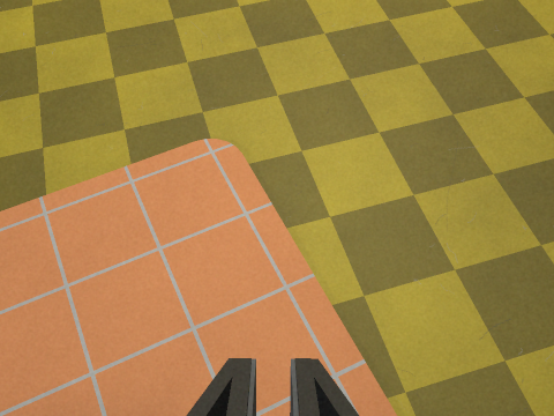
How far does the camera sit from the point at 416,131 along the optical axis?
0.212 m

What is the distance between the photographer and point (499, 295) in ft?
0.565

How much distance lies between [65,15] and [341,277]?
182 millimetres

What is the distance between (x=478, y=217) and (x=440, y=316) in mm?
40

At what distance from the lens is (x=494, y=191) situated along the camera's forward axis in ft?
0.640

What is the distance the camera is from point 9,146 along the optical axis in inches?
8.30

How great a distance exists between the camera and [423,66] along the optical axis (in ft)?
0.764

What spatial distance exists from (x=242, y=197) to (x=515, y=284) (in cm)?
9.3

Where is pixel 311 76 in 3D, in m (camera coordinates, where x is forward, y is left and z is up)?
(0.230, -0.014, 0.054)

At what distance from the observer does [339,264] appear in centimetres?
17.9

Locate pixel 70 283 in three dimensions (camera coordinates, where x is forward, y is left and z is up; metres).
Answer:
(0.175, 0.065, -0.024)

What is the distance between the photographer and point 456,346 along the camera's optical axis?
16.3 centimetres

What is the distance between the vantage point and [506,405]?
15.3 centimetres

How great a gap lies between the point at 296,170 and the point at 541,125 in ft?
0.317

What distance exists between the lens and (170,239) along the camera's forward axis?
0.184 meters

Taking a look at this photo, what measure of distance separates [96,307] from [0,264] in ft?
0.123

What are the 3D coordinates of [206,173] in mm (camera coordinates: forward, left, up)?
(199, 26, 12)
